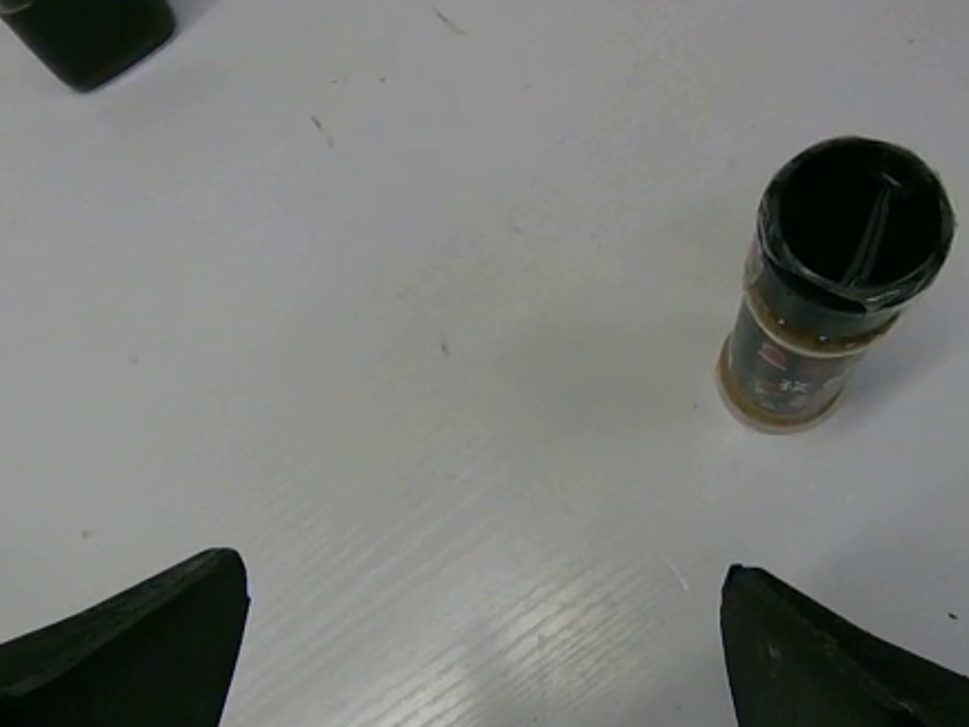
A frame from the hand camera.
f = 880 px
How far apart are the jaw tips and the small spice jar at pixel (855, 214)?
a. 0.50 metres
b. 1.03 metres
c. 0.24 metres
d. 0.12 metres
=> d.
